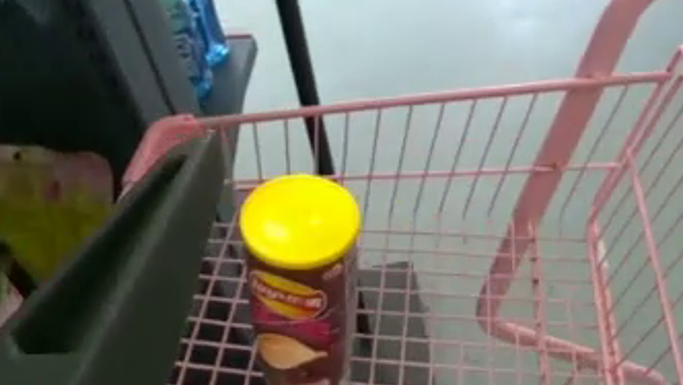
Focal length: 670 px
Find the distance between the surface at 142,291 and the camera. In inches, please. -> 3.6 inches
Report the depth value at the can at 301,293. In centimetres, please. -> 35.8 centimetres
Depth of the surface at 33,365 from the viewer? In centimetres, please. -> 7.8 centimetres
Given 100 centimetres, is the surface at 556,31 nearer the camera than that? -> nope
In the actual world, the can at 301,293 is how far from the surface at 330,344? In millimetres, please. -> 56 millimetres
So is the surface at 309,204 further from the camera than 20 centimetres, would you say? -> yep
